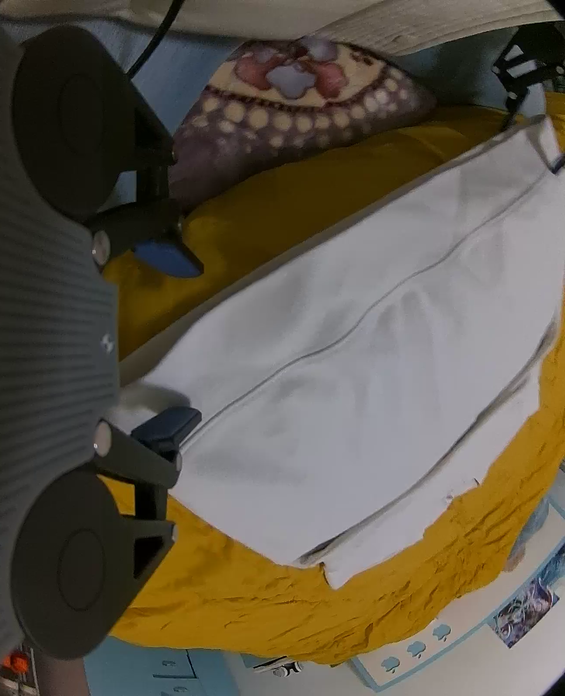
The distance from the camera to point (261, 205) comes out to 7.5 inches.
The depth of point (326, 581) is 17.7 inches.
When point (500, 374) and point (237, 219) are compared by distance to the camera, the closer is point (237, 219).
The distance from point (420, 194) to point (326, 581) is 23.0 inches.
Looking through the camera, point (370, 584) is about 23.2 inches away.
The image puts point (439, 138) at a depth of 8.2 inches.
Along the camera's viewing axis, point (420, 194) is 6.5 inches out.
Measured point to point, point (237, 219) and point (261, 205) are 0.8 inches apart.
